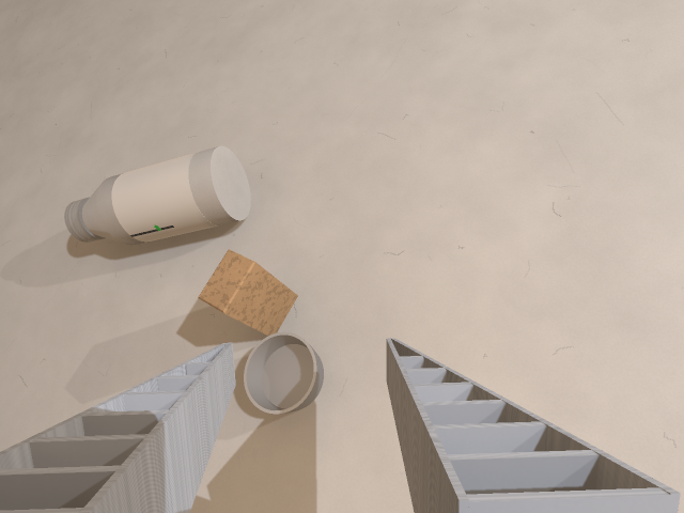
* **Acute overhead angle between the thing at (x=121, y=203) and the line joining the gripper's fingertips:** 2°
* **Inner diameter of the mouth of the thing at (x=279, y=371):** 3.8 centimeters
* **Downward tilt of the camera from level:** 60°
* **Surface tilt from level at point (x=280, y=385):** 0°
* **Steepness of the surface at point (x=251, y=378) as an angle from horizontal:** 81°
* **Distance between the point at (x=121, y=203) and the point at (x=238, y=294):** 11.8 centimeters
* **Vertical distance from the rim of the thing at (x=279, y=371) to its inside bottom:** 1.4 centimeters
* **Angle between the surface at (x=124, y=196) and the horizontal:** 18°
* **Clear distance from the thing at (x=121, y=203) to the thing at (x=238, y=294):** 4.4 centimeters
